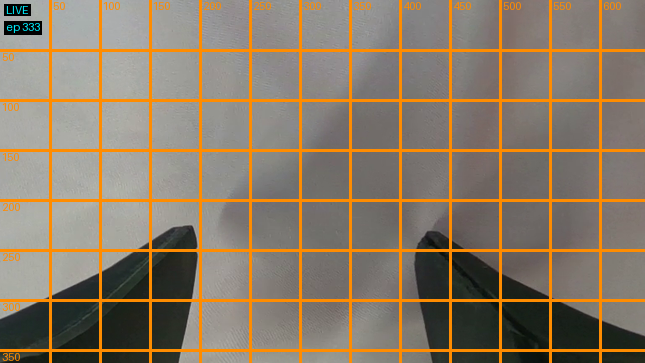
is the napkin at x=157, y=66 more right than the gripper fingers No.
